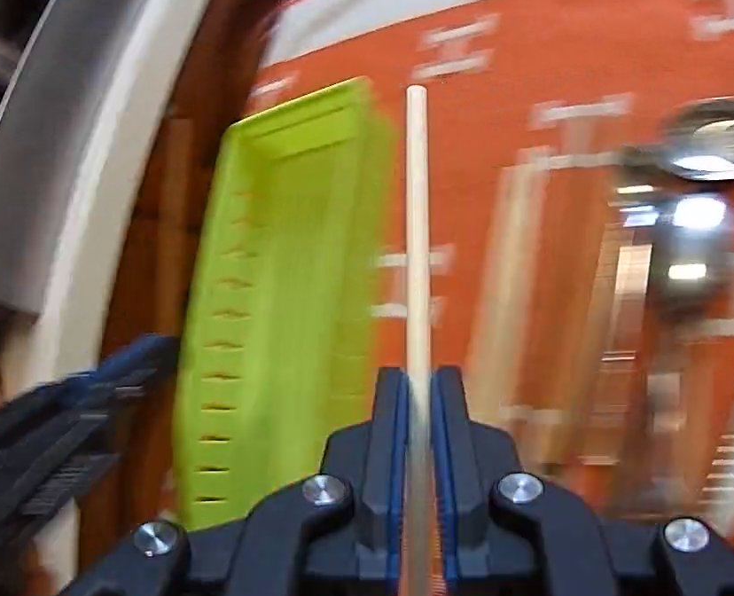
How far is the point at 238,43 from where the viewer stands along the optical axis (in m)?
0.493

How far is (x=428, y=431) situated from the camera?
0.113 metres

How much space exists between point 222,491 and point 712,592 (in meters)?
0.325

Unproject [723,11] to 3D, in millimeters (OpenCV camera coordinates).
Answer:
(176, -139, 198)

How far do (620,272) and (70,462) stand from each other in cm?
22.9

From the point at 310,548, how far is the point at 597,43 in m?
0.272

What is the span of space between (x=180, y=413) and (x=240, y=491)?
0.065m

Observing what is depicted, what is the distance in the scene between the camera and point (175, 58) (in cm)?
41.9

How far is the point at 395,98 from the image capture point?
32.6 centimetres

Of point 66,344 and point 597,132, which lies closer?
point 597,132

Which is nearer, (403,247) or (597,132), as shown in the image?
(597,132)

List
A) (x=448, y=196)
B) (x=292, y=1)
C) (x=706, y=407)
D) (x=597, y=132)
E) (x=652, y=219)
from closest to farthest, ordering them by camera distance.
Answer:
(x=706, y=407) < (x=652, y=219) < (x=597, y=132) < (x=448, y=196) < (x=292, y=1)

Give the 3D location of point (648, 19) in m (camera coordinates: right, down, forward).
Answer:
(0.144, -0.142, 0.225)

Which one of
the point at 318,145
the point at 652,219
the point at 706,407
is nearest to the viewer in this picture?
the point at 706,407

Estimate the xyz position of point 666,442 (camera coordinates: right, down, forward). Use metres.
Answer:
(0.115, 0.060, 0.185)

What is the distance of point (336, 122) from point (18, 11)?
79.7 centimetres

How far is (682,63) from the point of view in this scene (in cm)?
21.1

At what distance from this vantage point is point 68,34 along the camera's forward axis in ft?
1.273

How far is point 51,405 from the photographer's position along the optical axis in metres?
0.230

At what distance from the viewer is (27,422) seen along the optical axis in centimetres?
21.9

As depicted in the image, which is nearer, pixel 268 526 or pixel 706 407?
pixel 268 526

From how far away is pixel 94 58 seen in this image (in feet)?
1.355

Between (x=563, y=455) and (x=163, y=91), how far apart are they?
0.406m
